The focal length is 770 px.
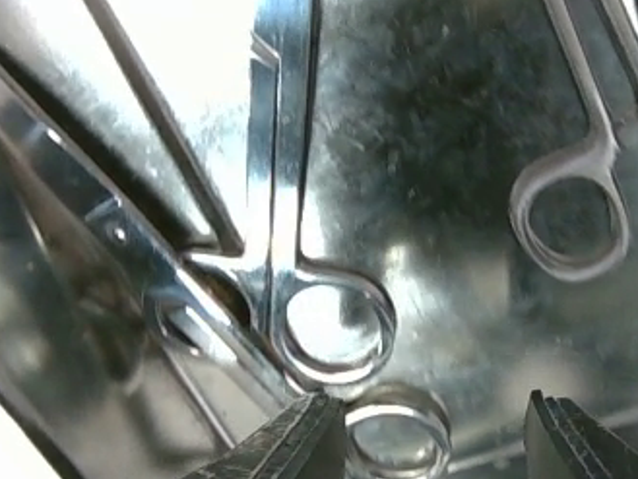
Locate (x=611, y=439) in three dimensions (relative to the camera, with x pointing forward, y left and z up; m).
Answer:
(0.105, -0.043, -0.029)

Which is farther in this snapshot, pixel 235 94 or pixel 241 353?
pixel 241 353

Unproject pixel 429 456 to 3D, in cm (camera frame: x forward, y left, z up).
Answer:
(16.4, -2.4, -4.8)

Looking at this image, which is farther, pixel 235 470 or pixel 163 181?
pixel 163 181

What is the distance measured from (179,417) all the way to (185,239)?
40 mm

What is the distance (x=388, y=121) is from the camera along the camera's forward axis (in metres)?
0.131

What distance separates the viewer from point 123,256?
14.9 centimetres

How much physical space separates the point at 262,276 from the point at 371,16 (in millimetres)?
52

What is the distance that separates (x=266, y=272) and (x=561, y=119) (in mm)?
61

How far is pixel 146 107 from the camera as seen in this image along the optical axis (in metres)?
0.137

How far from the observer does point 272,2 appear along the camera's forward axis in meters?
0.126

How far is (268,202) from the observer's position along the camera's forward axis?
0.463ft

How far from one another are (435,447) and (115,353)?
0.225 ft

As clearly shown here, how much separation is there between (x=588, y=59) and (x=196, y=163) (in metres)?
0.069

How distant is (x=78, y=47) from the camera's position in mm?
135

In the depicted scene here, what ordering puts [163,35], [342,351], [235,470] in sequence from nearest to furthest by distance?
[235,470], [163,35], [342,351]

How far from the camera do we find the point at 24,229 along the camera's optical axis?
14.6 cm

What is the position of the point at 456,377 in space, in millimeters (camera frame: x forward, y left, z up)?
(153, -28, -28)

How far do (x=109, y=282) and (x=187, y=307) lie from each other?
15mm

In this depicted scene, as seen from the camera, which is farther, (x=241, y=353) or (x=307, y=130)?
(x=241, y=353)

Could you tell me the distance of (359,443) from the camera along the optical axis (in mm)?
163

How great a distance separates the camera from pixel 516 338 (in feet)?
0.480

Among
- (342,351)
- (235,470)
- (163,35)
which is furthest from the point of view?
(342,351)
